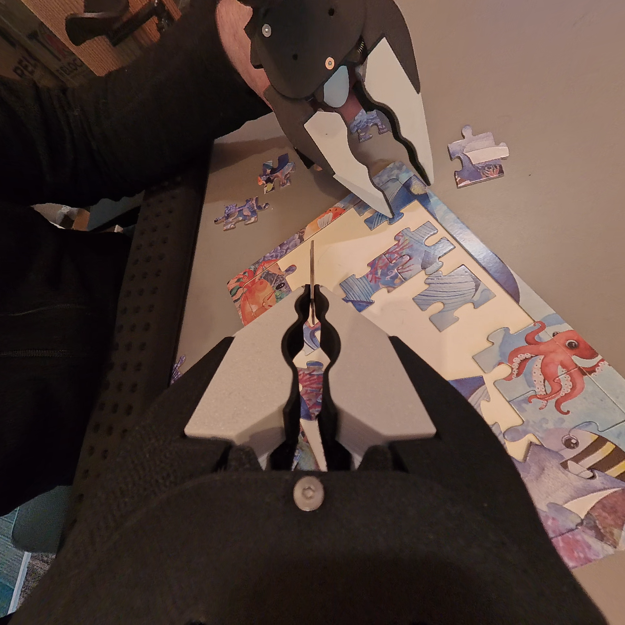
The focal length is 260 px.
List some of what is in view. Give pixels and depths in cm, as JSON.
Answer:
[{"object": "dark sleeve", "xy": [118, 101], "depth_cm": 28.0}]

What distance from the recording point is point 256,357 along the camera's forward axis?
0.085 metres

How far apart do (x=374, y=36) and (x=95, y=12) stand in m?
0.538

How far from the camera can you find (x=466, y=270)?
0.671 ft

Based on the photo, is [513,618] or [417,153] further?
[417,153]

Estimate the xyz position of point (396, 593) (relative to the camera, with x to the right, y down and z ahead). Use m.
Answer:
(0.012, 0.041, 0.039)

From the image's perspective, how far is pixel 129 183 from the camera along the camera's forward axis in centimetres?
34.4

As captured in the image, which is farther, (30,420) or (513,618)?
(30,420)

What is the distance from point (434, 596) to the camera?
0.038m

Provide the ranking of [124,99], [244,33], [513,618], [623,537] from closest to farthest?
[513,618], [623,537], [244,33], [124,99]

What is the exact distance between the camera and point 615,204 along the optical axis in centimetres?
18.1

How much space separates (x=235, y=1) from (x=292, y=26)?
8.8 centimetres

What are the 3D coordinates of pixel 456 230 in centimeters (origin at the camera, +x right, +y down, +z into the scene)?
(11.9, -6.7, 21.6)

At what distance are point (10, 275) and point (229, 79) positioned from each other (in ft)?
0.922

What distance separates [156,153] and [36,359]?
0.253 metres

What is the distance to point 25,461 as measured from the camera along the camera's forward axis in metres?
0.245

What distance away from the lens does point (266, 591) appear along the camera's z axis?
0.127 ft

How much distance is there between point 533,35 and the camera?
0.776ft
